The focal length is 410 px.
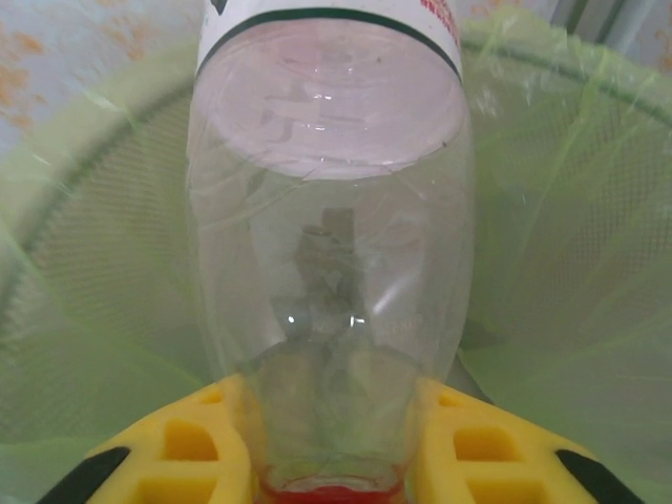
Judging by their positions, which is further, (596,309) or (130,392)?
(596,309)

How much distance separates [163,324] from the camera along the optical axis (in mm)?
191

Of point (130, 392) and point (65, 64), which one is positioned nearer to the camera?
point (130, 392)

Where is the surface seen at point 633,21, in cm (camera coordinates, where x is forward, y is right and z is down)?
(24.8, 17.9, -13.8)

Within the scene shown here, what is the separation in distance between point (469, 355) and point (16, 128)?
1.090 ft

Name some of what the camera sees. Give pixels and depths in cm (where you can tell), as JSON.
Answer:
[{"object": "bin", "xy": [567, 263], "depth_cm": 22.7}, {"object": "clear bottle", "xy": [331, 210]}]

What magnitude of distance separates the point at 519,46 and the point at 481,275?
0.16 m

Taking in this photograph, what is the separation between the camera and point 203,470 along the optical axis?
5.8cm

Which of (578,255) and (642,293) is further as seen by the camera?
(578,255)

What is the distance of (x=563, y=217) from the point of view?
0.721 feet

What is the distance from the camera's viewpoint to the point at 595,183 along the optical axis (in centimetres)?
19.5

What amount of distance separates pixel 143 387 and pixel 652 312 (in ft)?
0.71

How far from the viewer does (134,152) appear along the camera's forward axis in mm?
172

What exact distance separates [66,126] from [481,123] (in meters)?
0.19

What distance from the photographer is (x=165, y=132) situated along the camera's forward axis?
18.2cm

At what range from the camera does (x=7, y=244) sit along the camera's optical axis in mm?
123

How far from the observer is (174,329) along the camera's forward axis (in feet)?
0.66

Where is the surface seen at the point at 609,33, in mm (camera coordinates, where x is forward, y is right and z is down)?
(255, 169, -135)
